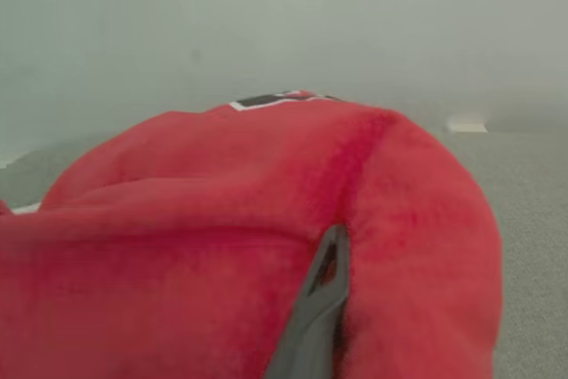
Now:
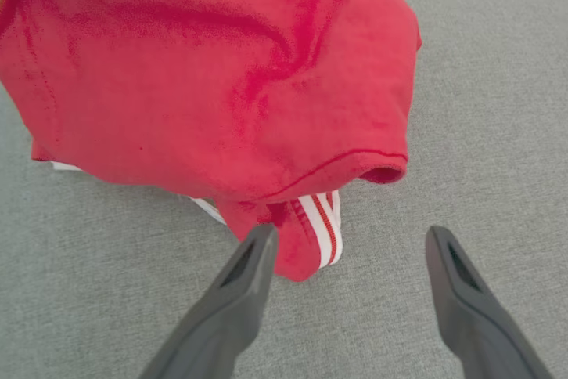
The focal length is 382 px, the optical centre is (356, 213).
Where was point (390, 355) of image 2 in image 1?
out of view
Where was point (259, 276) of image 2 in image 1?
moved
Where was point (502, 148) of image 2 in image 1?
[565, 368]
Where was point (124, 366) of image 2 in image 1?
out of view
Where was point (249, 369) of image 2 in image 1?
out of view
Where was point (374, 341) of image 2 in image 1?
out of view
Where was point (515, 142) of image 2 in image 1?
out of view
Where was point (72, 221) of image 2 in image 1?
out of view
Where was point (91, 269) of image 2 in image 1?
out of view
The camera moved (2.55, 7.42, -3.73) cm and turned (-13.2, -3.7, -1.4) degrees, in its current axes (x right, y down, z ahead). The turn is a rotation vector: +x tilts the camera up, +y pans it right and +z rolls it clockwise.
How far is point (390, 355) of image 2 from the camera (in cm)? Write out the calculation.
Same point in image 1: out of view, so can't triangulate
Depth ≈ 17.6 cm
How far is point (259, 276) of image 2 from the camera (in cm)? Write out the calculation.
Same point in image 1: it moved, so can't triangulate
Depth ≈ 8.9 cm
